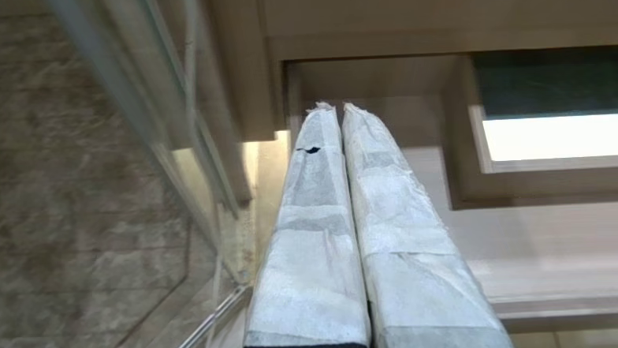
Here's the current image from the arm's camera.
[INFO] how much farther pixel (x=37, y=74) is than pixel (x=587, y=62): 15.0cm.
[INFO] how much farther pixel (x=597, y=128) is than pixel (x=210, y=46): 29.5cm.
[INFO] depth reading for pixel (x=83, y=243): 93.2cm.
[INFO] camera-to-pixel (x=98, y=183) distance: 98.0cm.
[INFO] distance from camera to pixel (x=584, y=121): 85.9cm.
[INFO] line length pixel (x=597, y=128) to pixel (x=83, y=243): 91.6cm.
